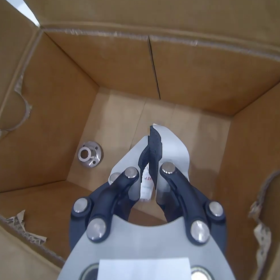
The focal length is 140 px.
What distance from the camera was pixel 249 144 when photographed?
0.516 ft

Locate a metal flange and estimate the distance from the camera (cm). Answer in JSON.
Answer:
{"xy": [89, 154], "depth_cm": 28.1}

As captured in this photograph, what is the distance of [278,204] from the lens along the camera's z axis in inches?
3.65

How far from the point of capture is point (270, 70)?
0.111 m

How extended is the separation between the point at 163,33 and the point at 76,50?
0.137 metres

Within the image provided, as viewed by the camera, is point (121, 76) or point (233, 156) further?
point (121, 76)

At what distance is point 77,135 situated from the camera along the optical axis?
1.003 ft

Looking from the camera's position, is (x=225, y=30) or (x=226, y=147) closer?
(x=225, y=30)

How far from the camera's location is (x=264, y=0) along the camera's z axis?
2.79 inches

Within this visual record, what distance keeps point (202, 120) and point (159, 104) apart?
0.308 feet

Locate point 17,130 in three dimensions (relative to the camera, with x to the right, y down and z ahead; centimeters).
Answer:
(-16.3, -1.3, 18.7)

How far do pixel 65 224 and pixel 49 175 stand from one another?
0.124 m

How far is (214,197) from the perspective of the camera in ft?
0.748

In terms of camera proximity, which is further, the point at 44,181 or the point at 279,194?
the point at 44,181

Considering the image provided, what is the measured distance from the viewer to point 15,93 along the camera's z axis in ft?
0.558

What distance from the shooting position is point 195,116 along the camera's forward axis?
26.1 centimetres

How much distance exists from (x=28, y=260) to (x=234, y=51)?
0.262 m

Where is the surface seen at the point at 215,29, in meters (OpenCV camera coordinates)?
(0.062, -0.093, 0.102)
